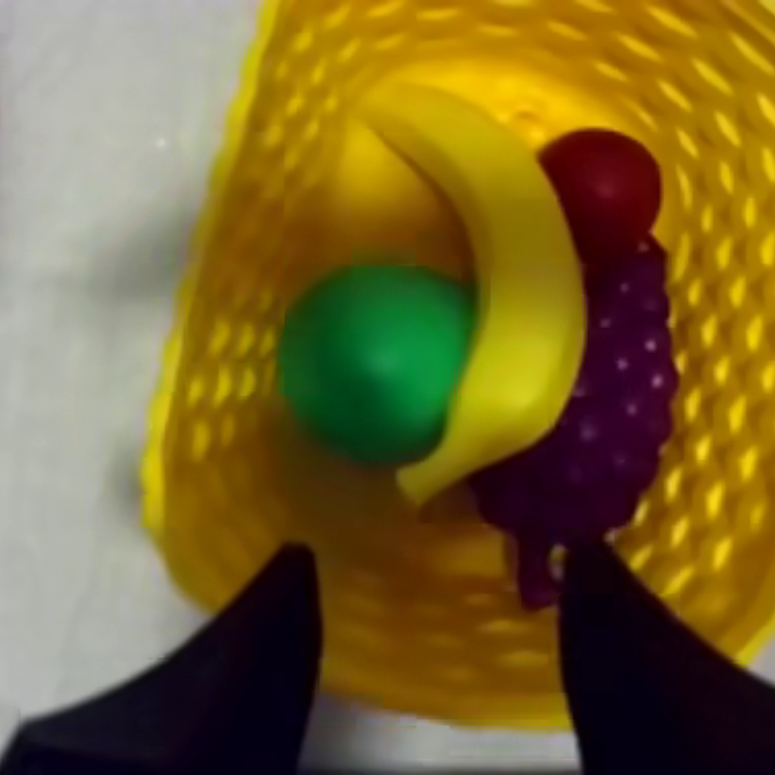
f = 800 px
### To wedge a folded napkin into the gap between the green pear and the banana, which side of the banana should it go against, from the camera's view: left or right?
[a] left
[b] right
a

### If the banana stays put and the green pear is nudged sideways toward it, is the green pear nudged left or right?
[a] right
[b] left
a

